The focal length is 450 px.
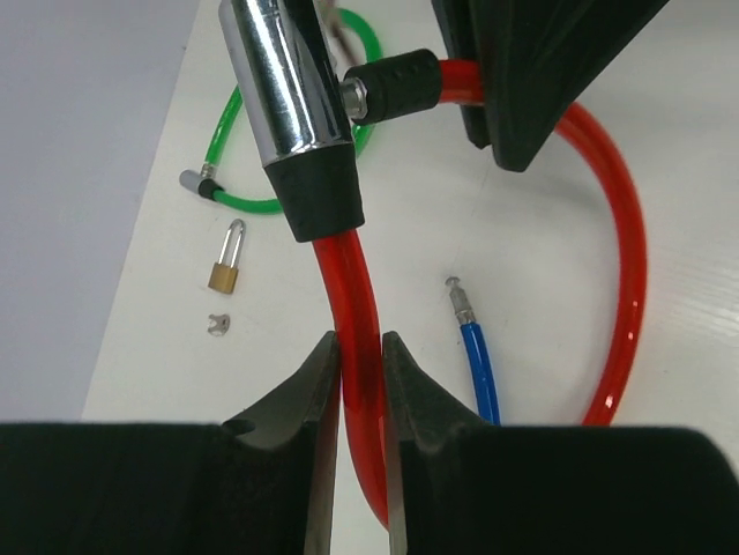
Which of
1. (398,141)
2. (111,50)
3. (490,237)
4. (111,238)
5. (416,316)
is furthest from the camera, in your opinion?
(111,238)

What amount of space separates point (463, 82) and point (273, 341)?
1.001 ft

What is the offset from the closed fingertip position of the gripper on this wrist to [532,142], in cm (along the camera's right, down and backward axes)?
(5.9, -6.7, -0.6)

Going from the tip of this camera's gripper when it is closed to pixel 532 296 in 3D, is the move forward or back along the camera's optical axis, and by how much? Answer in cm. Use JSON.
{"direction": "forward", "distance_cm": 11.6}

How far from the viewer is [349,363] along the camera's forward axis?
12.9 cm

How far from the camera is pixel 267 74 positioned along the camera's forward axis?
0.100 m

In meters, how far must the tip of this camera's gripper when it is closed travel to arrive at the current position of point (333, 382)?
0.047

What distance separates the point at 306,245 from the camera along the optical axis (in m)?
0.385

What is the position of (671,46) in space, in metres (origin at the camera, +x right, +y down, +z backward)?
(0.160, -0.126, -0.237)

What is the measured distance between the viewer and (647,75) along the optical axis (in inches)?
9.55

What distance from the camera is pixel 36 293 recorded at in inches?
20.64

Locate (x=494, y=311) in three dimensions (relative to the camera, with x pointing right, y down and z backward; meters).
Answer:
(0.076, 0.017, -0.278)

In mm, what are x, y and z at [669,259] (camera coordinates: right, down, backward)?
(151, -12, -227)

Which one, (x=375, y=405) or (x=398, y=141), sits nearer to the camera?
(x=375, y=405)

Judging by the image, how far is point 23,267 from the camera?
507 mm

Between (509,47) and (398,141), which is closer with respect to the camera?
(509,47)

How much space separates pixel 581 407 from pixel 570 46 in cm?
18.5

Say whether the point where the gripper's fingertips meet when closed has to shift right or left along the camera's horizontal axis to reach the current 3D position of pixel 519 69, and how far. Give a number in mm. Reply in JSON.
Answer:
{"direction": "right", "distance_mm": 47}

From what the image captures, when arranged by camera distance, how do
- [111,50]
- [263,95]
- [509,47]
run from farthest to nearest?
[111,50] → [509,47] → [263,95]

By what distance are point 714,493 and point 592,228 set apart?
0.244 m

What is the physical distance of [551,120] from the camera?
0.151 meters

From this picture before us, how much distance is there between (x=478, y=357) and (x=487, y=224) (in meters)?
0.085

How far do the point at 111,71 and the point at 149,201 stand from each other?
152 mm

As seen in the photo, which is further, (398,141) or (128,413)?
(128,413)

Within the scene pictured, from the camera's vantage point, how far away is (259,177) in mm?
437

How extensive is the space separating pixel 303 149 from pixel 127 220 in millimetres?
560

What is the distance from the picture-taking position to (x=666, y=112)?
235 millimetres
